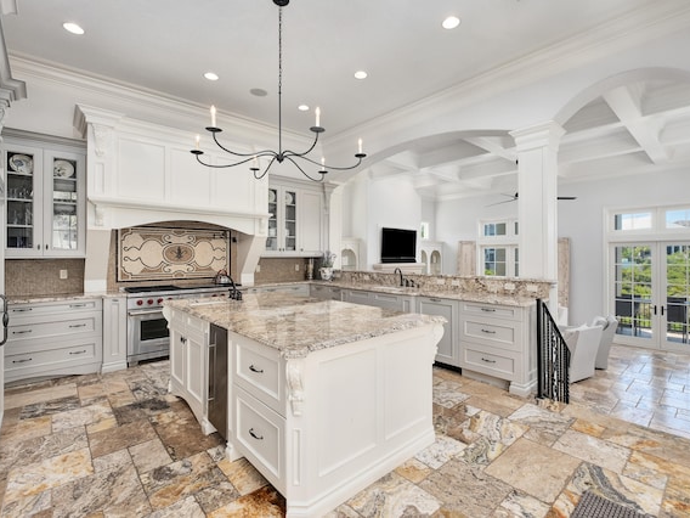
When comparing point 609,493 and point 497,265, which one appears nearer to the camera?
point 609,493

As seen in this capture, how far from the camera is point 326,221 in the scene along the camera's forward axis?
6340mm

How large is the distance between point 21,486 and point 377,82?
4.40 m

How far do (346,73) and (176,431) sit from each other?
12.1ft

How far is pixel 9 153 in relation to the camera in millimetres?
3752

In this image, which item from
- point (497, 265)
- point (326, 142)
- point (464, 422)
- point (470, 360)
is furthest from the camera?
point (497, 265)

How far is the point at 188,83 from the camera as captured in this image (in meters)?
4.11

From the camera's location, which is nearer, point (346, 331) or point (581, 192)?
point (346, 331)

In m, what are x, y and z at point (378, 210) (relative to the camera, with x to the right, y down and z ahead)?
(0.74, -1.06, 7.81)

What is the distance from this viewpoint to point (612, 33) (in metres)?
2.96

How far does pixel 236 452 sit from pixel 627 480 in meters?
2.30

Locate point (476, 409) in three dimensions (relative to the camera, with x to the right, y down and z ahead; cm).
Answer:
(113, 128, 301)

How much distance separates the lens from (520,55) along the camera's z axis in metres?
3.43

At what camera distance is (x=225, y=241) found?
18.0ft

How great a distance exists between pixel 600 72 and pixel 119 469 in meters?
4.77

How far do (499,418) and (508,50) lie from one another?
3332 millimetres

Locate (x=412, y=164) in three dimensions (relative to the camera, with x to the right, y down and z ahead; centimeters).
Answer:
(131, -182, 683)

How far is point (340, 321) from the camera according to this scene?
2224mm

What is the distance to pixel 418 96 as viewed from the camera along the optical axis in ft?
14.3

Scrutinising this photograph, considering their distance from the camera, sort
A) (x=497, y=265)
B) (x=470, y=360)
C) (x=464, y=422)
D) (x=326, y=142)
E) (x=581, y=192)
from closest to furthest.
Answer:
1. (x=464, y=422)
2. (x=470, y=360)
3. (x=326, y=142)
4. (x=581, y=192)
5. (x=497, y=265)

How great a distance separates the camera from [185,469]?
2182 millimetres

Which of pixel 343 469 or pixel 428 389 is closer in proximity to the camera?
pixel 343 469

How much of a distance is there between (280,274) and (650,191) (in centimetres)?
690
